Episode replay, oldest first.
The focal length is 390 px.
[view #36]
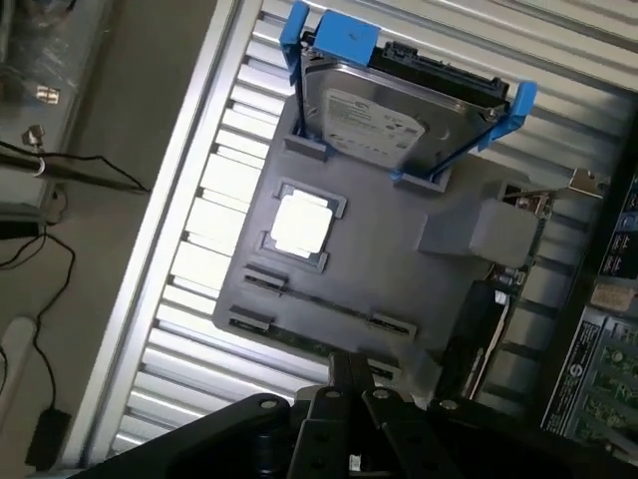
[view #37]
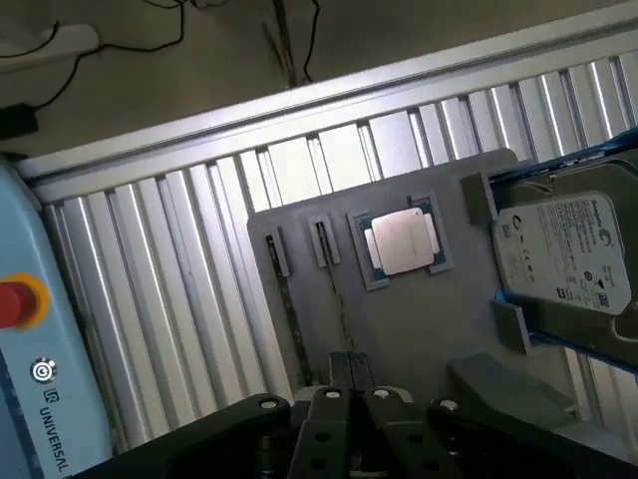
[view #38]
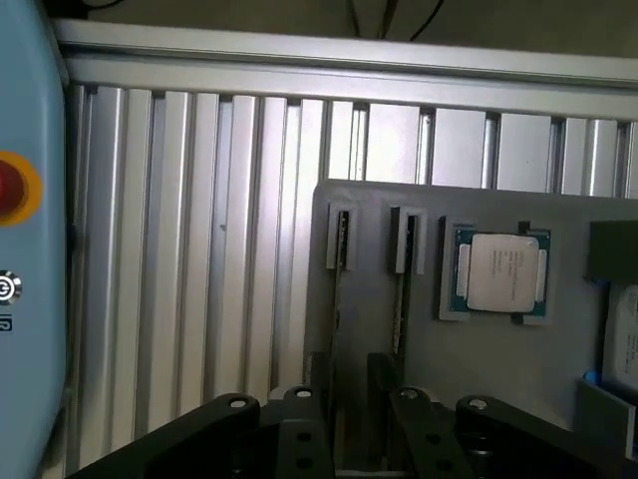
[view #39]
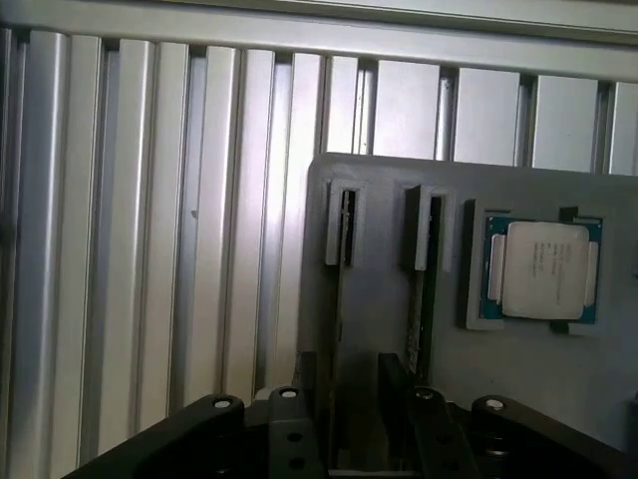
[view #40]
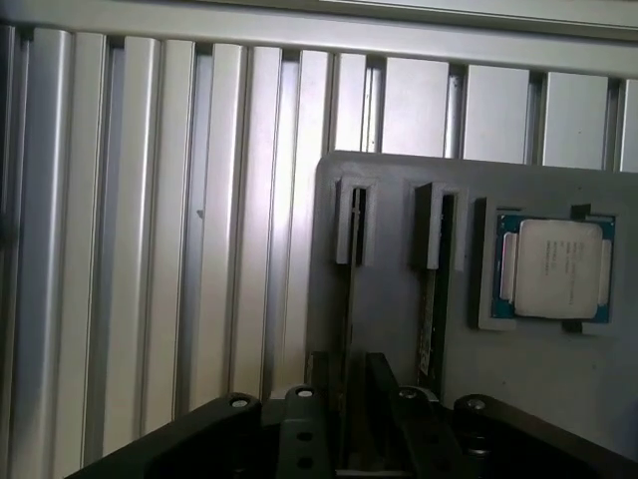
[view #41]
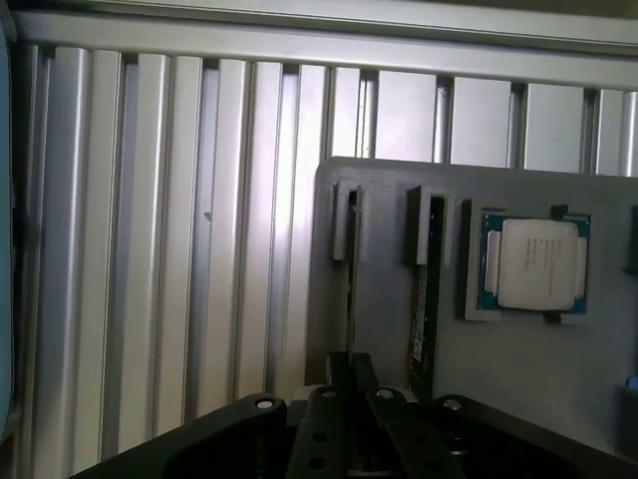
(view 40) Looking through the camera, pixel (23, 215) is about 17.8 centimeters away.
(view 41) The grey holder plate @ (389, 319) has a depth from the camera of 19.3 centimeters.
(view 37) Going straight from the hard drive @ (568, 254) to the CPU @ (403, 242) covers 10.2 centimeters.
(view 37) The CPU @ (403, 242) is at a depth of 27.7 centimeters.
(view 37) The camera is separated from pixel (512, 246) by 25.9 centimeters.
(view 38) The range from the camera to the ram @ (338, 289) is 21.3 centimeters.
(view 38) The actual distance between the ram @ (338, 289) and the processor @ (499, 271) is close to 8.9 centimeters.
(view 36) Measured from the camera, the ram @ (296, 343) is 31.2 centimeters away.
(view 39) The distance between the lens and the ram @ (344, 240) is 15.7 centimeters.
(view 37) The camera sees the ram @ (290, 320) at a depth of 29.2 centimeters.
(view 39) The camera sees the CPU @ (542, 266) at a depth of 17.0 centimeters.
